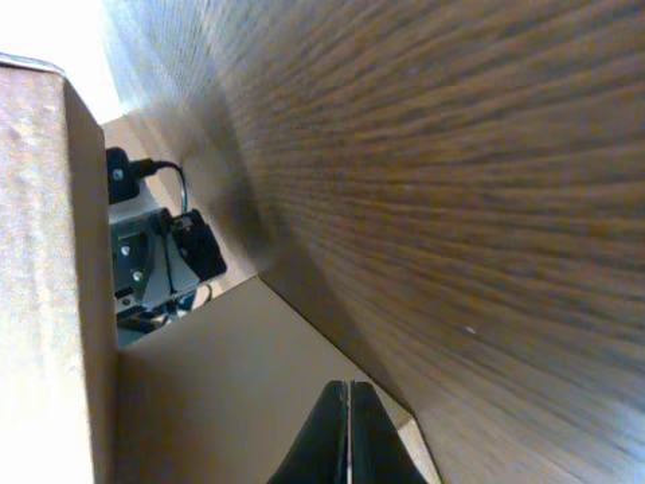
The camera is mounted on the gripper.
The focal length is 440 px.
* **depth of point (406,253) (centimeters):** 9.0
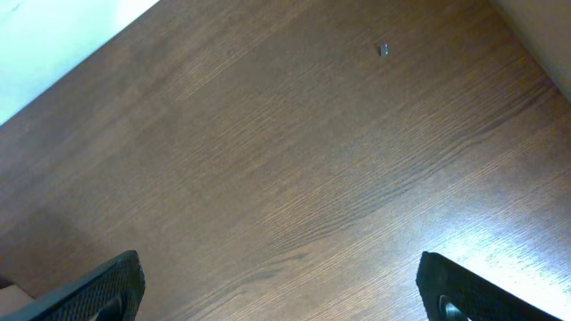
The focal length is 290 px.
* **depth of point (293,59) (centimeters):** 39.6
